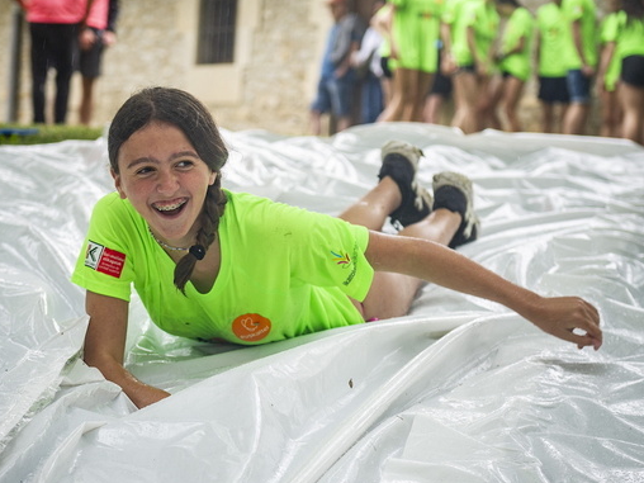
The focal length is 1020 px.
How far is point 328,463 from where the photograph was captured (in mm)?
2178

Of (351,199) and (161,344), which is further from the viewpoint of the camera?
(351,199)

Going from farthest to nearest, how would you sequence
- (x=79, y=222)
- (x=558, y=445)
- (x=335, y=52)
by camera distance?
(x=335, y=52) > (x=79, y=222) > (x=558, y=445)

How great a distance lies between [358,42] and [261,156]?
5705 millimetres

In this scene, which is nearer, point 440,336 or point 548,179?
point 440,336

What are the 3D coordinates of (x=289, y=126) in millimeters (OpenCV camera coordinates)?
(-374, -1328, 11762)

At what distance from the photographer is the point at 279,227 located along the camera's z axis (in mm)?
2591

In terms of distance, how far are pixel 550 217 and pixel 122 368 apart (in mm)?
2413

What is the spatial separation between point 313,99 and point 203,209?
869 cm

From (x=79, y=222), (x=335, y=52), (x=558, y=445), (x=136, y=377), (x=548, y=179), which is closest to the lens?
(x=558, y=445)

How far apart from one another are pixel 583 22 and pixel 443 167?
4.07 m

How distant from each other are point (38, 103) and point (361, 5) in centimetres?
450

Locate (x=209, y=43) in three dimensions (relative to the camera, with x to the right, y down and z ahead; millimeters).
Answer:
(-1426, -2513, 12931)

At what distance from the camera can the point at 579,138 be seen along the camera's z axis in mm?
5907

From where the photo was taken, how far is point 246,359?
2.78m

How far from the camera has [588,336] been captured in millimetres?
2616

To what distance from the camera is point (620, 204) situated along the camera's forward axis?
4.71 meters

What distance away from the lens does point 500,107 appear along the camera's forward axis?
9836 millimetres

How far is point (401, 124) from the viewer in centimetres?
614

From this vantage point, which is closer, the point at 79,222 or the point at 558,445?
the point at 558,445

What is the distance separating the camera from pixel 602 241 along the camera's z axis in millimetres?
4137

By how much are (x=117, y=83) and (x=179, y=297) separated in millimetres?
11317

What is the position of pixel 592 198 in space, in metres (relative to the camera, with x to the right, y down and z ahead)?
(1.26, -0.20, 4.83)
